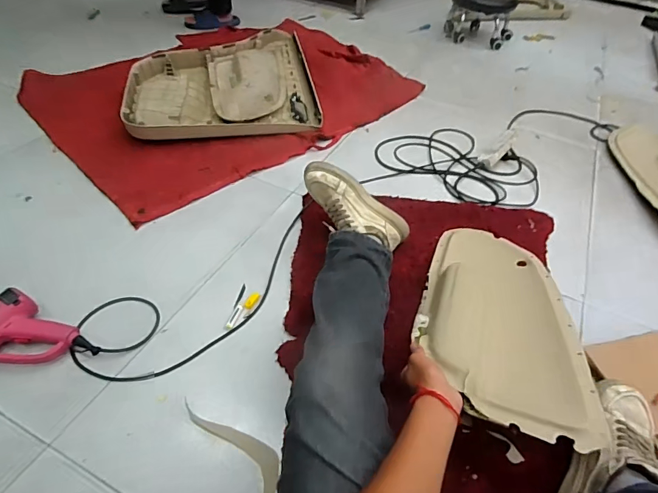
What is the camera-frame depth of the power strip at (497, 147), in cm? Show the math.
Opposite edges: (482, 164), (516, 131)
Physical size across the line of sight: about 15.2 cm
Size in pixels = sqrt((516 - 482)^2 + (164 - 131)^2) = 47 px
Focal length: about 410 px
Depth = focal length * physical size / size in pixels = 410 * 15.2 / 47 = 132.6 cm
